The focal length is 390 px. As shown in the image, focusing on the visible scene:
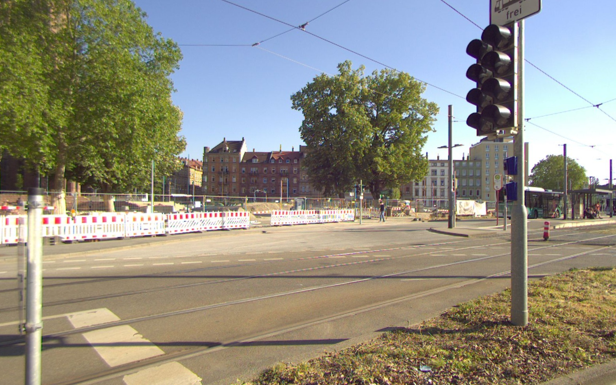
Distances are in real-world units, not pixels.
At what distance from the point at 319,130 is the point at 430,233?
35.9 m

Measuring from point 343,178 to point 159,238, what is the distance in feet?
127

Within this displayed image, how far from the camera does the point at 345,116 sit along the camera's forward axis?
49051 millimetres

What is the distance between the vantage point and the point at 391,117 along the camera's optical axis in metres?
54.7

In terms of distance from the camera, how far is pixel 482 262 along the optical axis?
9.38 metres

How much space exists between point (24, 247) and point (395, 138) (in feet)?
160

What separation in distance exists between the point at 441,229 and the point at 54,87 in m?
26.4

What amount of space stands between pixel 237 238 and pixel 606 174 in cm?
5263

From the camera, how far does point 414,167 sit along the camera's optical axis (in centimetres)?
5332

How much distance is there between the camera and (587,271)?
24.0ft

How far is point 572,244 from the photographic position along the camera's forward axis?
14.1 meters

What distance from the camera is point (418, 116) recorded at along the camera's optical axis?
6120cm

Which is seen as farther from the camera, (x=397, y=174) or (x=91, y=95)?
(x=397, y=174)

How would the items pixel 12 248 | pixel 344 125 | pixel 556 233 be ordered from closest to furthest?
pixel 12 248 < pixel 556 233 < pixel 344 125

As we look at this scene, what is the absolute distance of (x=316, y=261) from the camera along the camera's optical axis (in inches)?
375

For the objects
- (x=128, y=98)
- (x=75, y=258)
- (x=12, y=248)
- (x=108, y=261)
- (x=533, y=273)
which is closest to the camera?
(x=533, y=273)

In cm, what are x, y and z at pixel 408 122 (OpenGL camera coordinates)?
(1520, 1017, -5824)

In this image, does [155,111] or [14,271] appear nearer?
[14,271]

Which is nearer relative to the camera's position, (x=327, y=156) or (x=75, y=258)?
(x=75, y=258)

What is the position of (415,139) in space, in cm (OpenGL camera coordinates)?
(1546, 721, -5517)

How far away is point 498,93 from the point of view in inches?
161

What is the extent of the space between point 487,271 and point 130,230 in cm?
1515

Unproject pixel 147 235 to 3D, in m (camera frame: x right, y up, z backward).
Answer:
(-7.03, -1.83, -17.10)
